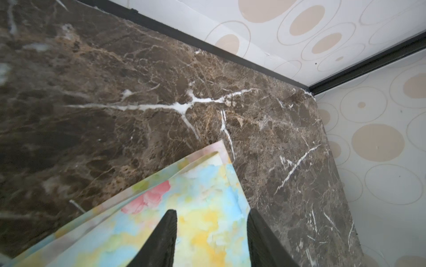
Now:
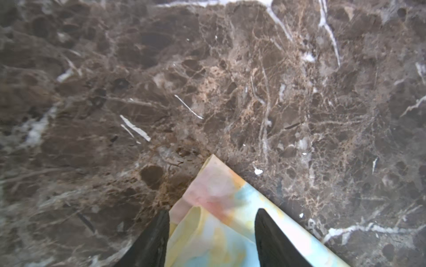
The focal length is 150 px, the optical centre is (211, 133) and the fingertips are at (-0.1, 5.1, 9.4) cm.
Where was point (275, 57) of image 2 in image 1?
[186, 154]
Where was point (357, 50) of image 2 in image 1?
[246, 148]
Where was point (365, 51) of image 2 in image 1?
[251, 148]
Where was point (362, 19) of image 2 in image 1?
[248, 127]
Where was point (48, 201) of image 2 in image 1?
out of view
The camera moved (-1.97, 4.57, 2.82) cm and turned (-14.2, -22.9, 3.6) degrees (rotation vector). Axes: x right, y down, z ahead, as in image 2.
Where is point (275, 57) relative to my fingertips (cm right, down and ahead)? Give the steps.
Match in image 1: (186, 154)
Lens distortion: small, but non-square pixels can throw off triangulation
Depth ≈ 13.9 cm
Right of the camera ≈ 6.0 cm
Down from the camera ≈ -6.6 cm
Offset = (right, down, depth) - fingertips = (6.0, -6.6, 13.9) - (-0.1, 5.1, 9.4) = (6.1, -11.7, 4.5) cm
Between the fingers? no
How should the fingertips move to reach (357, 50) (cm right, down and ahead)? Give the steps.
Match in image 1: (246, 148)
Lens distortion: small, but non-square pixels can throw off triangulation
Depth ≈ 16.2 cm
Right of the camera ≈ 15.9 cm
Down from the camera ≈ -8.4 cm
Offset = (right, down, depth) - fingertips = (15.9, -8.4, 16.2) - (-0.1, 5.1, 9.4) = (16.0, -13.5, 6.8) cm
Between the fingers? no
